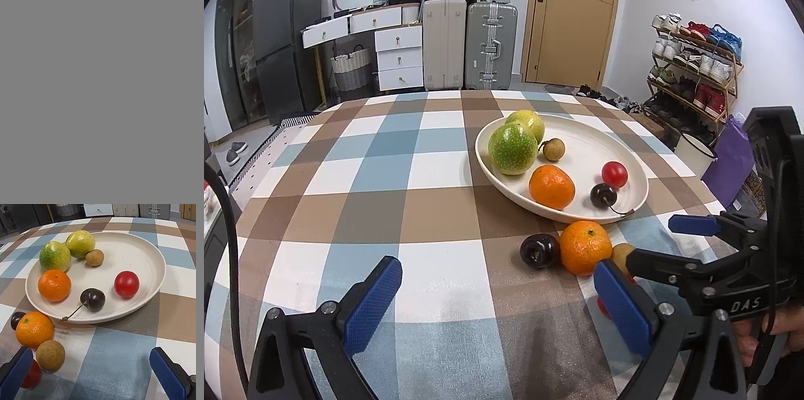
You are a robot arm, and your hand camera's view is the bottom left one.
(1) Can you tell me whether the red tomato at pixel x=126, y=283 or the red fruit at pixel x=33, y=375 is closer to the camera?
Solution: The red fruit is closer.
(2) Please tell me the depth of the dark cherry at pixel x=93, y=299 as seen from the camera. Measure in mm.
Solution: Depth: 149 millimeters.
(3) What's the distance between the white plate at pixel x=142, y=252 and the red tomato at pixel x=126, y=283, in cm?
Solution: It's about 9.7 centimeters.
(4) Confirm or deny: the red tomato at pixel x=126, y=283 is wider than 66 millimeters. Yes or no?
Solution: no
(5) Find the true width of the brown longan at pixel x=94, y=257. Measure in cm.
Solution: Roughly 2.9 centimeters.
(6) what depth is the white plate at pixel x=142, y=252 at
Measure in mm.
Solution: Estimated at 208 millimeters.
